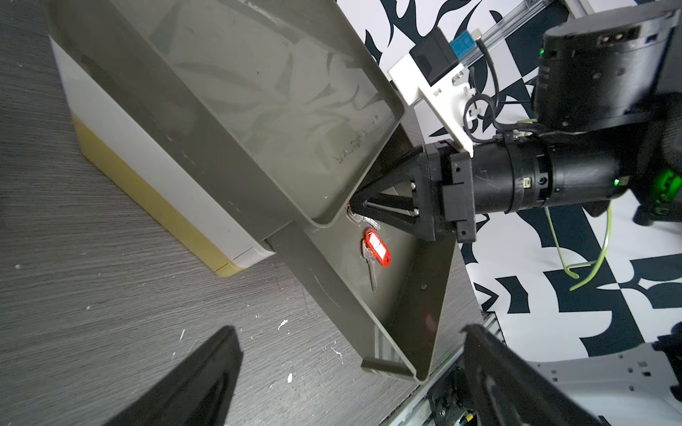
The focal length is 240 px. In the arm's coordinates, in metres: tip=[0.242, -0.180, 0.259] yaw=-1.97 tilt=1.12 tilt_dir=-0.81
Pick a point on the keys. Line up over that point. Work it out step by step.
Keys: pixel (378, 253)
Going straight down, the gripper lands at: (206, 342)
Gap right in the picture ≈ 0.121 m
Gap up in the picture ≈ 0.083 m
Picture right, in the arm's axes = (cos(yaw), sin(yaw)) = (cos(-1.97), sin(-1.97)) = (-0.389, -0.921)
Picture up, in the arm's axes = (-sin(yaw), cos(yaw)) = (0.921, -0.389)
Move = gap right · picture right + gap up · picture up = 0.121 · (-0.389, -0.921) + 0.083 · (0.921, -0.389) = (0.029, -0.144) m
Goal = tip + move = (0.242, -0.180) + (0.029, -0.144) = (0.271, -0.324) m
Length of the move = √(0.029² + (-0.144)²) = 0.147 m
Lined up before moving (within 0.02 m)? 0.147 ≥ 0.02, so no
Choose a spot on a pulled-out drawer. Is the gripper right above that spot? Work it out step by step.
Pulled-out drawer: pixel (424, 295)
Going straight down, the gripper lands at: (206, 342)
Gap right in the picture ≈ 0.168 m
Gap up in the picture ≈ 0.043 m
Picture right, in the arm's axes = (cos(yaw), sin(yaw)) = (cos(-1.97), sin(-1.97)) = (-0.389, -0.921)
Picture up, in the arm's axes = (-sin(yaw), cos(yaw)) = (0.921, -0.389)
Move = gap right · picture right + gap up · picture up = 0.168 · (-0.389, -0.921) + 0.043 · (0.921, -0.389) = (-0.026, -0.171) m
Goal = tip + move = (0.242, -0.180) + (-0.026, -0.171) = (0.216, -0.351) m
Length of the move = √((-0.026)² + (-0.171)²) = 0.173 m
Lined up (within 0.02 m)? 0.173 ≥ 0.02, so no
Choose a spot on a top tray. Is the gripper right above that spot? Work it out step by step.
Top tray: pixel (295, 110)
Going straight down, the gripper lands at: (206, 342)
Gap right in the picture ≈ -0.022 m (as if seen from straight overhead; perspective puts the point's pixel right of the landing spot)
Gap up in the picture ≈ 0.135 m
Picture right, in the arm's axes = (cos(yaw), sin(yaw)) = (cos(-1.97), sin(-1.97)) = (-0.389, -0.921)
Picture up, in the arm's axes = (-sin(yaw), cos(yaw)) = (0.921, -0.389)
Move = gap right · picture right + gap up · picture up = -0.022 · (-0.389, -0.921) + 0.135 · (0.921, -0.389) = (0.133, -0.032) m
Goal = tip + move = (0.242, -0.180) + (0.133, -0.032) = (0.375, -0.212) m
Length of the move = √(0.133² + (-0.032)²) = 0.137 m
Lined up (within 0.02 m)? 0.137 ≥ 0.02, so no
